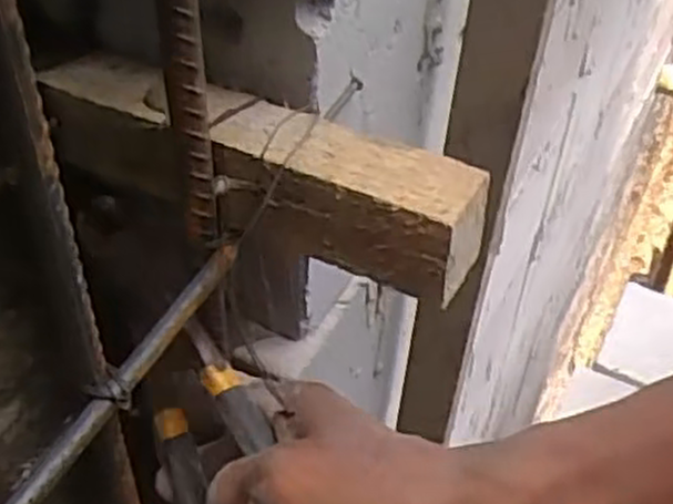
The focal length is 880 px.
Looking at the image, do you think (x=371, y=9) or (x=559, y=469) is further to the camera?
(x=371, y=9)

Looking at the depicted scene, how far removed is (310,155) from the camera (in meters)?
0.293

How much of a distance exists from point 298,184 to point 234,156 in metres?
0.026

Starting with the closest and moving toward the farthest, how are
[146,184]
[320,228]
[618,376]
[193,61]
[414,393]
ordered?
[193,61] → [320,228] → [146,184] → [414,393] → [618,376]

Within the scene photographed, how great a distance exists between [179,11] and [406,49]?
156mm

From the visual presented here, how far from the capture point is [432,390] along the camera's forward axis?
56.6 cm

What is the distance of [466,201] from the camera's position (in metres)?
0.276

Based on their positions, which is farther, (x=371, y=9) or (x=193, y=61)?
(x=371, y=9)

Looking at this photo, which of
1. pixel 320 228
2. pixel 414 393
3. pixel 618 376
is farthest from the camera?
pixel 618 376

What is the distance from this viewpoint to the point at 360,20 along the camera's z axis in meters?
0.333

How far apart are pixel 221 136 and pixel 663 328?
1.192m

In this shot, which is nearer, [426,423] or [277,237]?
[277,237]

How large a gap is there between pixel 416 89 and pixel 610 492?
219 millimetres

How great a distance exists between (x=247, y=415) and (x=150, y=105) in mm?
118

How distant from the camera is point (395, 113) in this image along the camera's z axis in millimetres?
406

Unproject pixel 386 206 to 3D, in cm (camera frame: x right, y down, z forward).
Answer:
(1.6, -1.4, 27.7)

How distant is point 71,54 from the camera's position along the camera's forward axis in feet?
1.113

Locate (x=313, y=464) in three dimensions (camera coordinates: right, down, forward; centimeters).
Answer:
(-0.7, 6.7, 27.9)

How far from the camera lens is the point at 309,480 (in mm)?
274

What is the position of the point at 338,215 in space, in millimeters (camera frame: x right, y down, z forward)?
(1, -12, 290)

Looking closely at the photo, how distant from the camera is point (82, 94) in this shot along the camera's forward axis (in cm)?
32.6

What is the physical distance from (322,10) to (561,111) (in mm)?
646

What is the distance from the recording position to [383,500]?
0.893 feet
